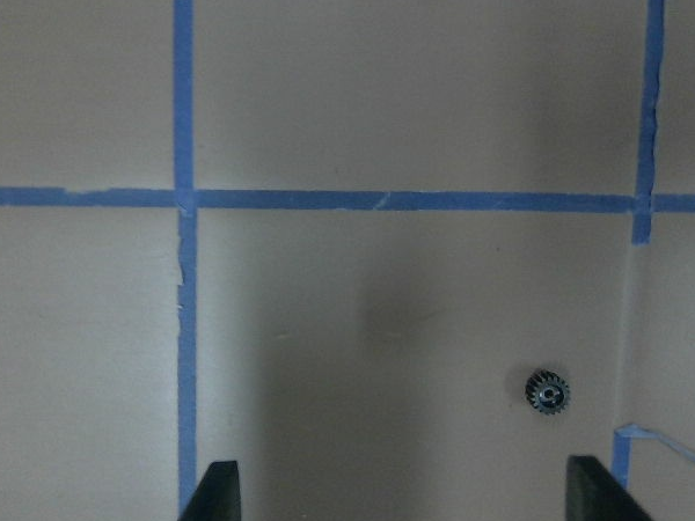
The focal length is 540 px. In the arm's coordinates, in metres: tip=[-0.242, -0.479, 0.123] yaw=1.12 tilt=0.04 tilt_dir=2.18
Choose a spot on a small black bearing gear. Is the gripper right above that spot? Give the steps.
Small black bearing gear: at (548, 391)
Where the gripper would land: (377, 362)
Offset right in the image ≈ 0.093 m
Offset up in the image ≈ -0.018 m
Image right, in the arm's axes = (cos(yaw), sin(yaw)) = (cos(1.12), sin(1.12)) = (0.436, 0.900)
Image up, in the arm's axes = (-sin(yaw), cos(yaw)) = (-0.900, 0.436)
Move = offset right × image right + offset up × image up = 0.093 × (0.436, 0.900) + (-0.018) × (-0.900, 0.436) = (0.057, 0.076) m
Goal = tip + move = (-0.242, -0.479) + (0.057, 0.076) = (-0.185, -0.403) m
Distance to move = √(0.057² + 0.076²) = 0.095 m
Lined up (within 0.02 m)? 0.095 ≥ 0.02, so no
